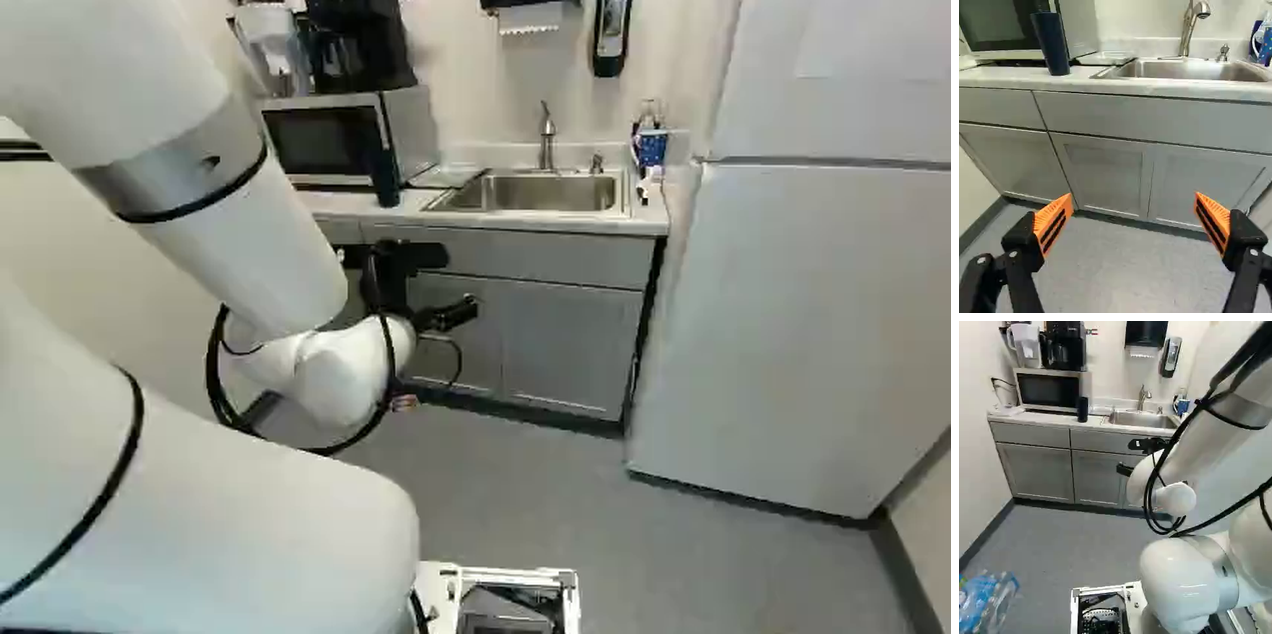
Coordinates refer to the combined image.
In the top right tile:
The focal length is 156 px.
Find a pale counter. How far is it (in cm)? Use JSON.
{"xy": [1009, 78], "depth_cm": 54.4}
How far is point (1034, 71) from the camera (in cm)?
60.7
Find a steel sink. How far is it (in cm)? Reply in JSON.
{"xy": [1191, 70], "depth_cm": 79.8}
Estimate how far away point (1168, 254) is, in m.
0.856
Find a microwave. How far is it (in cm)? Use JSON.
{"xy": [999, 23], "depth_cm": 59.5}
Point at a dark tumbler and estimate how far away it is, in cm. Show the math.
Location: (1051, 42)
Edges: (1040, 46), (1064, 39)
Size in the image = √((1064 − 1040)² + (46 − 39)²) = 25 px
Real size ≈ 7.9 cm
Distance = focal length × real size ÷ size in the image = 156 × 7.9 ÷ 25 = 49.3 cm
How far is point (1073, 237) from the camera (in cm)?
92.7
